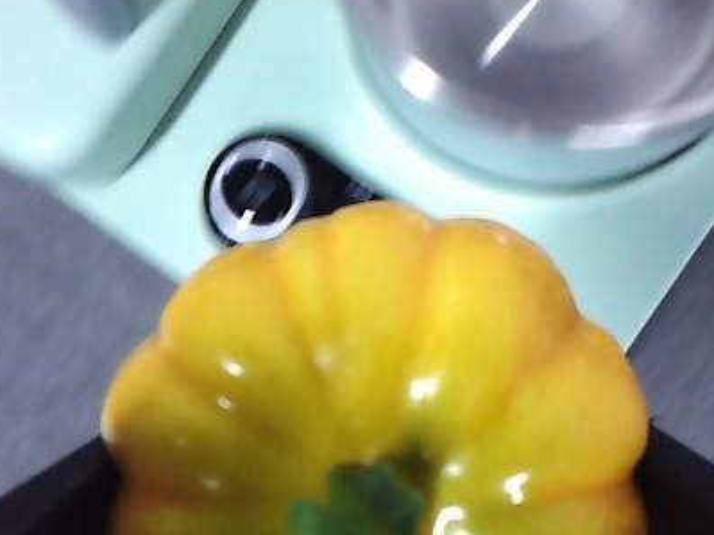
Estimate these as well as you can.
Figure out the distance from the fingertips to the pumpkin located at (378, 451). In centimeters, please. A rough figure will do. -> 2 centimeters
